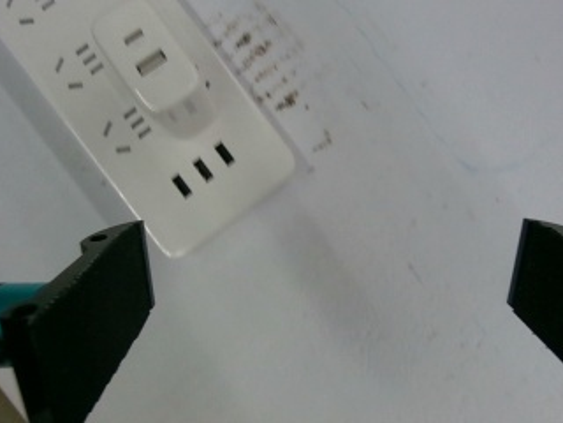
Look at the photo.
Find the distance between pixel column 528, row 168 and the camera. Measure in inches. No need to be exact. Close to 9 in.
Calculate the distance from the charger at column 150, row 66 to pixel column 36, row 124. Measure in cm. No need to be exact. Best guess: 9 cm.
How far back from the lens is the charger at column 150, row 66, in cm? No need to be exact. Around 19 cm.
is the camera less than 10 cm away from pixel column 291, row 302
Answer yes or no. No
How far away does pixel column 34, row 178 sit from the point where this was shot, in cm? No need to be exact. About 23 cm from the camera.
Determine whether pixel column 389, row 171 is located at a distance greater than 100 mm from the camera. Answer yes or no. Yes
